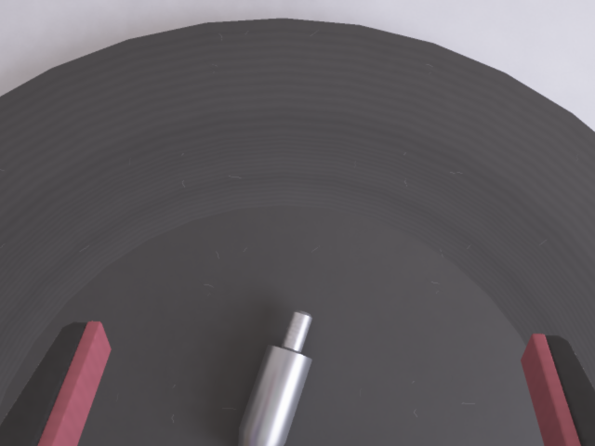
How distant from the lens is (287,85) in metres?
0.17

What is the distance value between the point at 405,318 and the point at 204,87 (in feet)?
0.29

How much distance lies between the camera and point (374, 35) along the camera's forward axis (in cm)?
17.3

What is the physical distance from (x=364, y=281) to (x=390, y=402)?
34mm

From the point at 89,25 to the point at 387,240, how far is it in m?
0.12

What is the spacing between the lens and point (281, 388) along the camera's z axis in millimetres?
144

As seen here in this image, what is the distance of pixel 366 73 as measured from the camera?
17.2 cm

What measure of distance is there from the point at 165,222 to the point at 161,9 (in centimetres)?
7.5

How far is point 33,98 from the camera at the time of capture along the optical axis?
169 millimetres

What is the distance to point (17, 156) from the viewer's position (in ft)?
0.55

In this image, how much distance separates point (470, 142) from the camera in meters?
0.17

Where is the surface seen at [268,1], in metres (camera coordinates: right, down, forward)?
(-0.010, -0.074, 0.194)

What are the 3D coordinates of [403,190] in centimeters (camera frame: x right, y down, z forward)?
(3.1, -0.9, 16.7)

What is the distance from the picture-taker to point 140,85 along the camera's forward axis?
17.2cm

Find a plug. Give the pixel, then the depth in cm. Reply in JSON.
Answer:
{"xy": [277, 387], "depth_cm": 14.4}
